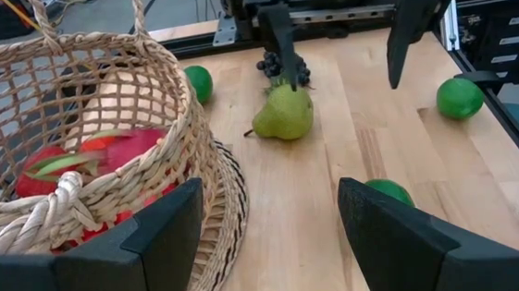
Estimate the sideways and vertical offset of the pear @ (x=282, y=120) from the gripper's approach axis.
Right 4.4 centimeters, down 6.2 centimeters

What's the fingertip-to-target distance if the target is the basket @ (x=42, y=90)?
Approximately 42.0 centimeters

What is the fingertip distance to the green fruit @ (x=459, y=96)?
Approximately 40.5 centimeters

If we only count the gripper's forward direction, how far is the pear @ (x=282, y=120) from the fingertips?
Approximately 30.9 centimeters

